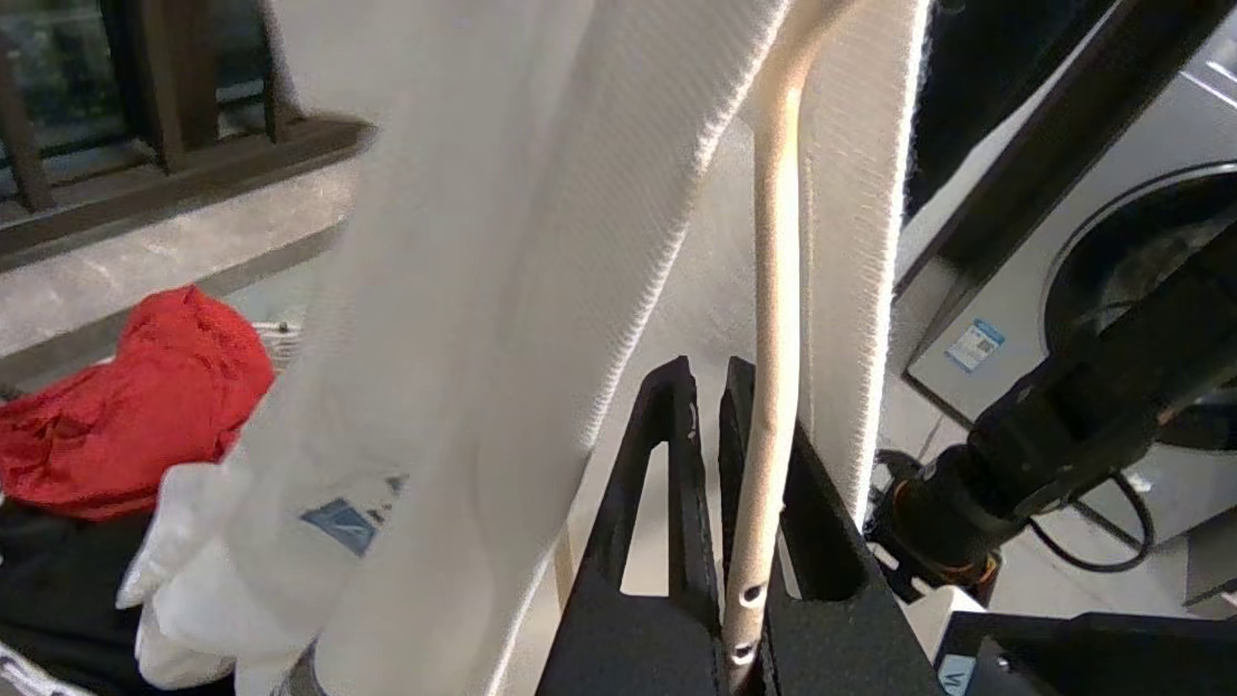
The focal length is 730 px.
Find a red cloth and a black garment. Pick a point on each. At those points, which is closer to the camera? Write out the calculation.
Red cloth: at (143, 415), depth ≈ 56.0 cm
Black garment: at (39, 599), depth ≈ 49.4 cm
Depths: 49.4 < 56.0
Closer: black garment
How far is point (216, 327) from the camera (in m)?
0.617
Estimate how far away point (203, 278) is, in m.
0.790
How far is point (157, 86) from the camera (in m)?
0.721
